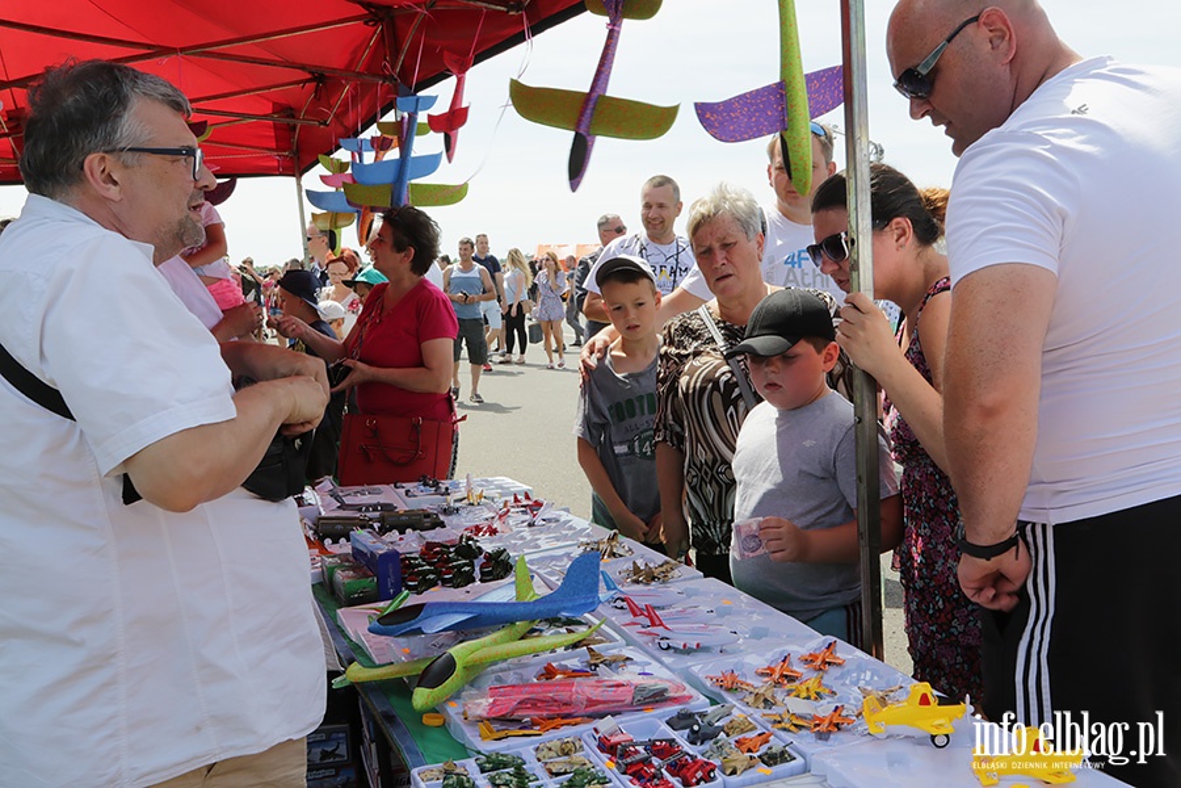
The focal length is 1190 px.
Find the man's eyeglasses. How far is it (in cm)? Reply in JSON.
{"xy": [921, 71], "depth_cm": 170.1}
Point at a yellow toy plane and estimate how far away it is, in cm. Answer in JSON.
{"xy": [915, 713], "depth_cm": 154.1}
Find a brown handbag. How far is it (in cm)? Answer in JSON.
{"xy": [394, 448], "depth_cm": 349.2}
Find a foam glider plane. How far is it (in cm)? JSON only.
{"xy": [463, 657], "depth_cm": 180.8}
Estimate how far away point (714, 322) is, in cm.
267.3
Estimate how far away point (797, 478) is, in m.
2.27
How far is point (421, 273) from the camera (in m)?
3.61
